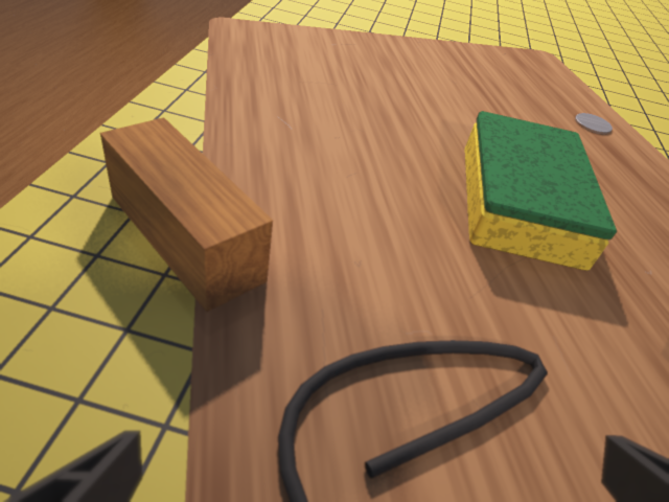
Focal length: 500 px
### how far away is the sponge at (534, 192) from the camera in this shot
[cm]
22.6

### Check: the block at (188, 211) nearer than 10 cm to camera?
no

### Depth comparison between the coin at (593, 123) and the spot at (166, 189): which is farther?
coin at (593, 123)

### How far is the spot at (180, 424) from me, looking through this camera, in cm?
15.1

